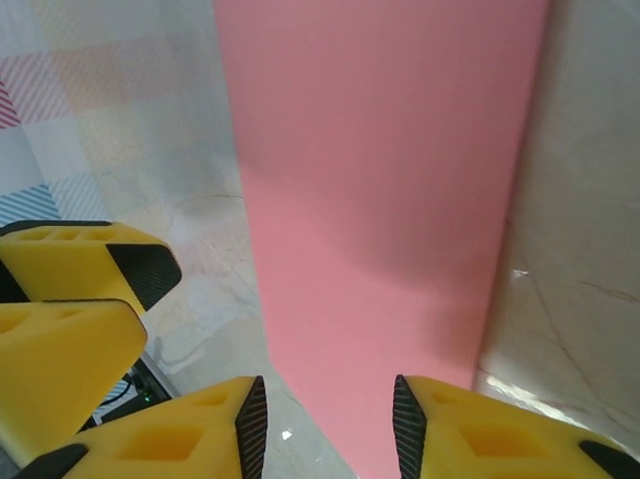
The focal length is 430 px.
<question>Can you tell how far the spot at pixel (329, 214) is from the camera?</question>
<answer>That's 4.8 in.</answer>
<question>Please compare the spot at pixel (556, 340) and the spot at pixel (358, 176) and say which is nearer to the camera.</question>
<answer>The spot at pixel (556, 340) is in front.</answer>
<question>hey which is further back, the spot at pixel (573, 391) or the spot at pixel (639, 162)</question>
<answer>The more distant is the spot at pixel (573, 391).</answer>
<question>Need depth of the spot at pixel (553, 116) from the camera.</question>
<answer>Roughly 2.6 in from the viewpoint.</answer>
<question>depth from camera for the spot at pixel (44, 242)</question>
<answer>Maybe 5.8 in.</answer>
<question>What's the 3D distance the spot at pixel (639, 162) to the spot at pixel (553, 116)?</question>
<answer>Just about 0.5 in.</answer>
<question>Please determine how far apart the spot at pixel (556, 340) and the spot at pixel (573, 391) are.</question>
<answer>The distance is about 0.4 in.</answer>
